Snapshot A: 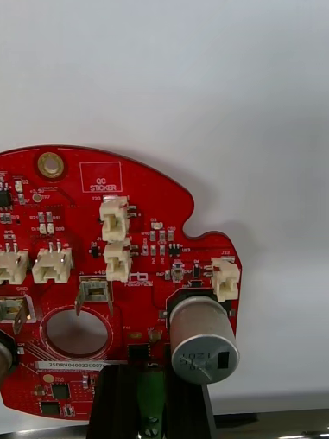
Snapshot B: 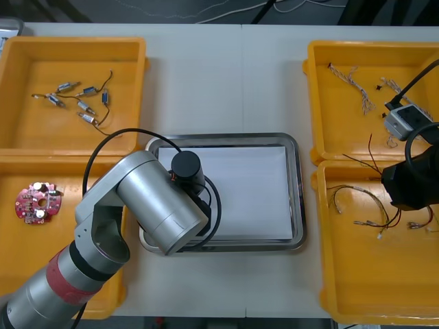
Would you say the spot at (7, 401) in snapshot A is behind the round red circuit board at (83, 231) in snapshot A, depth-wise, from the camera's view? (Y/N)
Y.
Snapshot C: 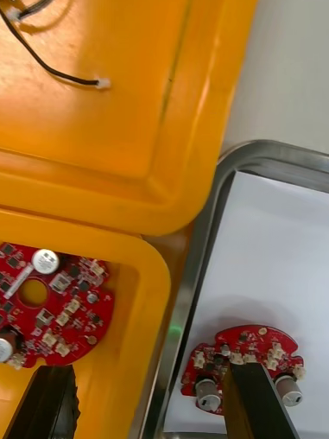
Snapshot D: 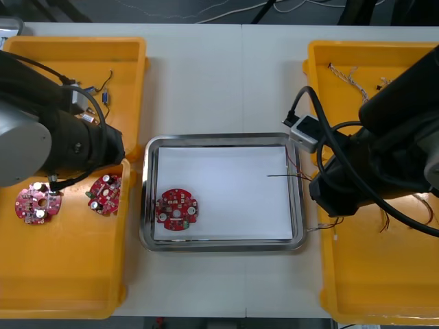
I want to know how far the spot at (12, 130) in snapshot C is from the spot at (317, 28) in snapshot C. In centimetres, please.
That's roughly 21.0 cm.
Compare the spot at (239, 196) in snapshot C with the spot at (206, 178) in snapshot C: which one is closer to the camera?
The spot at (206, 178) in snapshot C sits closer.
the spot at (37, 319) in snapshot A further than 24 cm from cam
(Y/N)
N.
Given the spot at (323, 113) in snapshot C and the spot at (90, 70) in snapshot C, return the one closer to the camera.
Pretty sure it's the spot at (90, 70) in snapshot C.
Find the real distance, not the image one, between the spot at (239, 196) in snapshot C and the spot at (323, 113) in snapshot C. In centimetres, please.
I get 8.2 cm.
